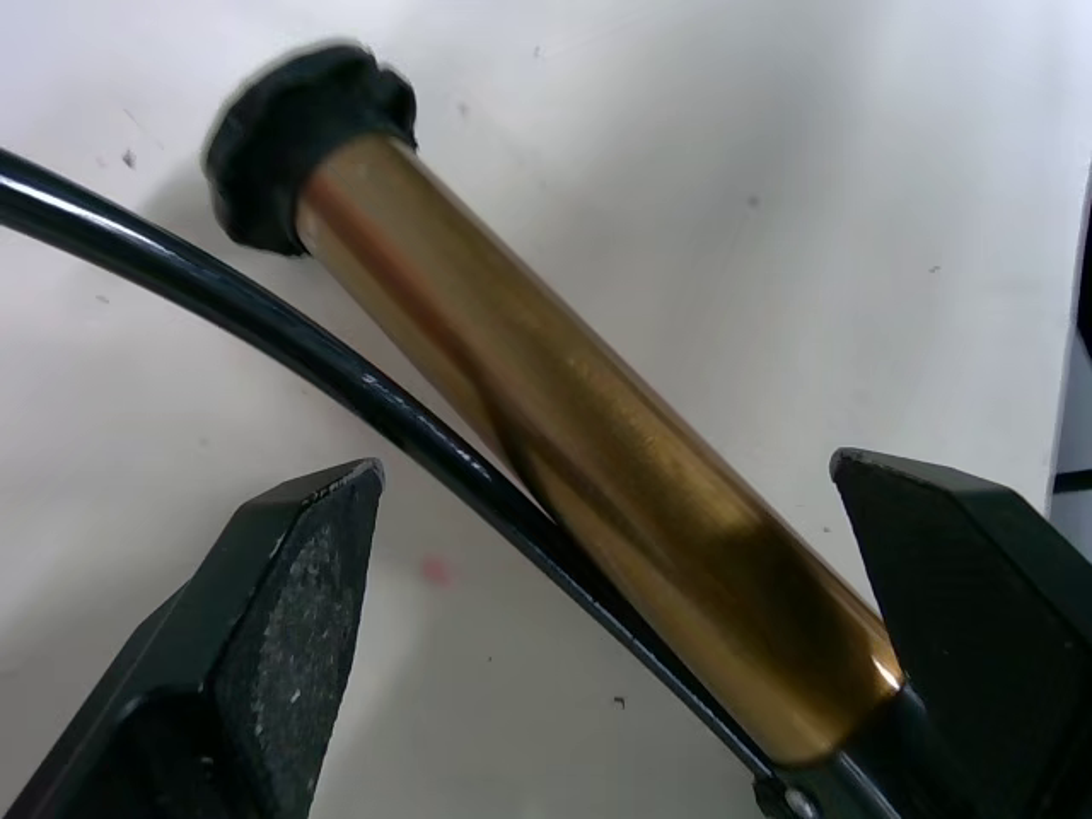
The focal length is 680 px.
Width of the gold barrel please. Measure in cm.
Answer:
2.6 centimetres
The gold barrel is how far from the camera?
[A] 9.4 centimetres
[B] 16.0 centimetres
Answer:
[A] 9.4 centimetres
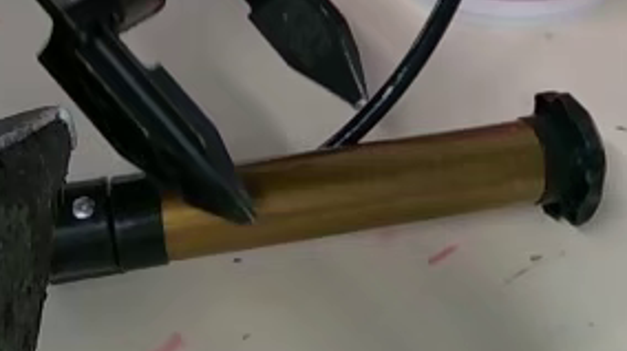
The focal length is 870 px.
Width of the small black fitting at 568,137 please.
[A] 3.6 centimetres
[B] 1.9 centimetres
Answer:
[B] 1.9 centimetres
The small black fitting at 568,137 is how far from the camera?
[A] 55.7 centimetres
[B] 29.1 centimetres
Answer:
[B] 29.1 centimetres
